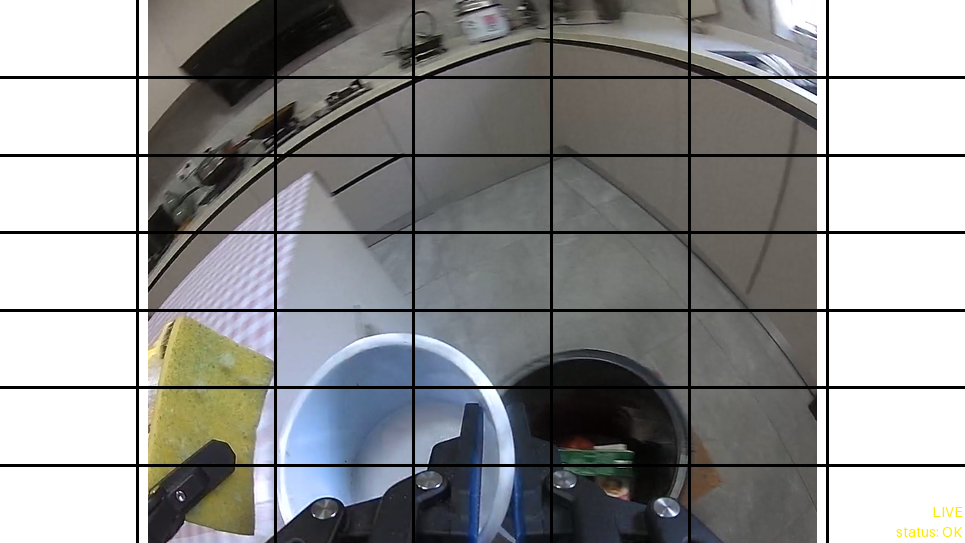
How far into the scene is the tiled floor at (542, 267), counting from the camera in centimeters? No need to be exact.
142 centimetres

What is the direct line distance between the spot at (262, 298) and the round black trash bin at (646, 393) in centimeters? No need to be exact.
45 centimetres

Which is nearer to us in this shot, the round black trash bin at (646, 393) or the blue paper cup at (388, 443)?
the blue paper cup

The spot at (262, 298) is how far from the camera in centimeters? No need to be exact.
32 centimetres

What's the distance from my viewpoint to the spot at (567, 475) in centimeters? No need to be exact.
7 centimetres

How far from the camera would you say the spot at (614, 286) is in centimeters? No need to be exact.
124 centimetres

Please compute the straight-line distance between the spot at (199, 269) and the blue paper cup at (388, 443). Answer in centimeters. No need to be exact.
70 centimetres

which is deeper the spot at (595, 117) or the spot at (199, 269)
the spot at (595, 117)

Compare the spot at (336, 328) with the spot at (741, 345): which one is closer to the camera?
the spot at (336, 328)

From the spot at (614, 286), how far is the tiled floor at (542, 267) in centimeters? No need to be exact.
32 centimetres

